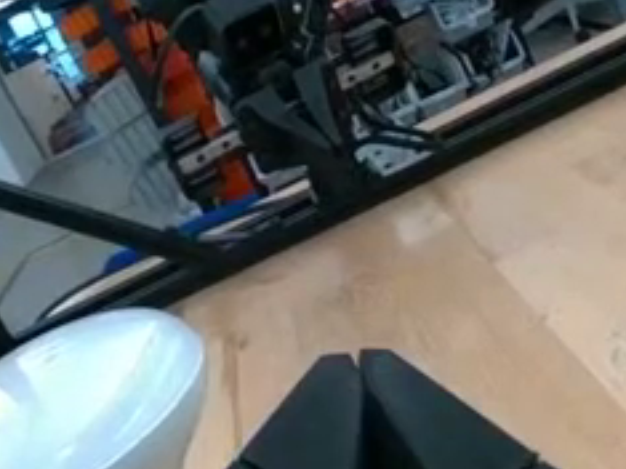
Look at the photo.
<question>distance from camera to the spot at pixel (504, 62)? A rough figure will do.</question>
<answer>2.36 m</answer>
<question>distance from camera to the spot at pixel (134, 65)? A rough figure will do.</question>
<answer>2.74 m</answer>
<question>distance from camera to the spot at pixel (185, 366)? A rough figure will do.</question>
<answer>0.23 m</answer>
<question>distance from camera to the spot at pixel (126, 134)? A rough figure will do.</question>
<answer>2.85 m</answer>
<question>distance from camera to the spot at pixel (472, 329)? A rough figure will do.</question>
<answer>0.51 m</answer>
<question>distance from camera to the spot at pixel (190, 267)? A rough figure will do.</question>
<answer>0.78 m</answer>
